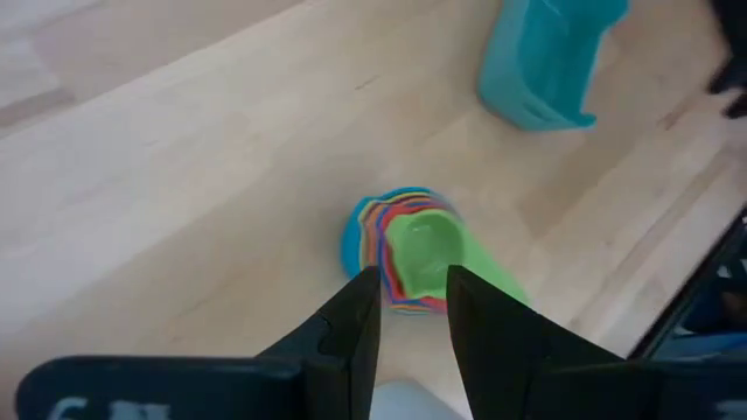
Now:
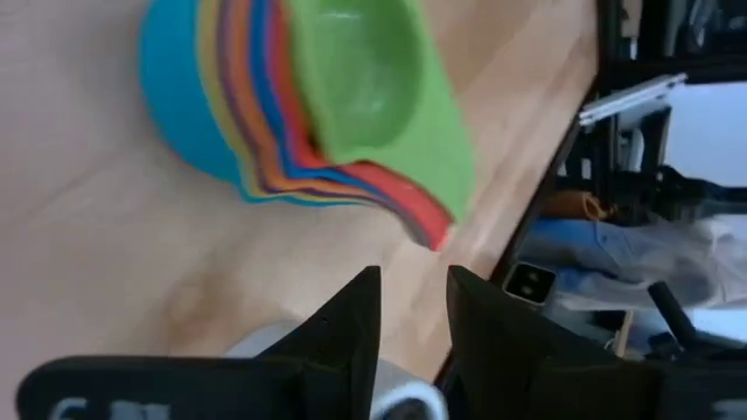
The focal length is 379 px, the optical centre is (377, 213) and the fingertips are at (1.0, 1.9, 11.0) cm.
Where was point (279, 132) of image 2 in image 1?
[387, 283]
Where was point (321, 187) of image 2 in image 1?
[409, 307]
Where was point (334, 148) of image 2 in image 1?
[406, 294]
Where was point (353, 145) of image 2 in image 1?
[422, 289]
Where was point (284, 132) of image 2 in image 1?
[389, 283]
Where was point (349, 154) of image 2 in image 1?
[419, 294]
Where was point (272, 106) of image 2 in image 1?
[383, 271]
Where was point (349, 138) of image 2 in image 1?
[420, 286]
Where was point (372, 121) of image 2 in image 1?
[435, 277]
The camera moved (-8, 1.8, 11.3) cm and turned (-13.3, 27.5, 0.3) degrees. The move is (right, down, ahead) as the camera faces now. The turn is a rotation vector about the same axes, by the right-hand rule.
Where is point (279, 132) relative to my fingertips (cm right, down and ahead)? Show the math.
Match in image 1: (387, 283)
Lens distortion: small
With the camera's turn undone = (387, 283) rotated by (13.3, -27.5, -0.3) degrees = (193, 196)
Disparity in x = 193 - 279 = -86 px
Pixels from centre = 193 - 377 = -184 px
Depth = (focal length · move right - pixels from centre · move ahead) / disparity = (379 · (-8) - (-184) · 11.3) / (-86) = (-3032 - (-2079.2)) / (-86) = -952.8 / (-86) = 11.1 cm
Right of the camera = (x - centre x) · depth / focal length = (279 - 377) · 11.1 / 379 = -2.9 cm
Down from the camera = (y - centre y) · depth / focal length = (132 - 213) · 11.1 / 379 = -2.4 cm
Offset = (right, down, depth) - fingertips = (-2.9, -2.4, 11.1) - (1.0, 1.9, 11.0) = (-3.9, -4.3, 0.1) cm
If I closed now, would that point be between the fingertips? no
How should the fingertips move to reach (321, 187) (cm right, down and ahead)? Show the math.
Match in image 1: (409, 307)
Lens distortion: small
With the camera's turn undone = (409, 307) rotated by (13.3, -27.5, -0.3) degrees = (220, 220)
Disparity in x = 220 - 321 = -101 px
Pixels from centre = 220 - 377 = -157 px
Depth = (focal length · move right - pixels from centre · move ahead) / disparity = (379 · (-8) - (-157) · 11.3) / (-101) = (-3032 - (-1774.1)) / (-101) = -1257.9 / (-101) = 12.5 cm
Right of the camera = (x - centre x) · depth / focal length = (321 - 377) · 12.5 / 379 = -1.8 cm
Down from the camera = (y - centre y) · depth / focal length = (187 - 213) · 12.5 / 379 = -0.9 cm
Offset = (right, down, depth) - fingertips = (-1.8, -0.9, 12.5) - (1.0, 1.9, 11.0) = (-2.8, -2.8, 1.5) cm
If I closed now, would that point be between the fingertips? no
